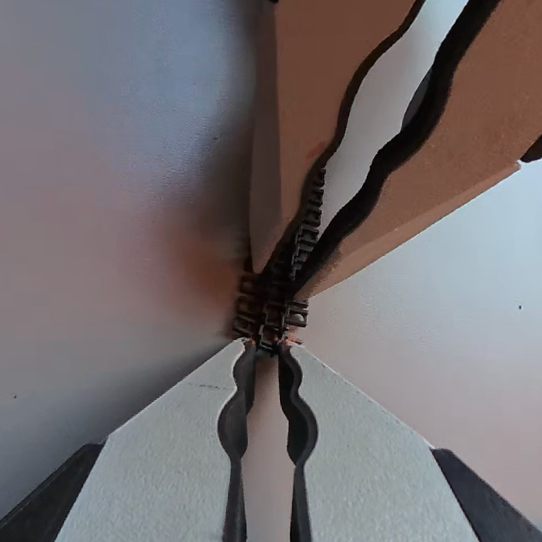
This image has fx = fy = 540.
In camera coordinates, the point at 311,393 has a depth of 0.108 metres.
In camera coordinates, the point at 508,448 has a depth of 0.167 metres.
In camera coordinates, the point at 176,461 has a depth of 0.087 metres.
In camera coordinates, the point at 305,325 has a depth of 0.159 metres.
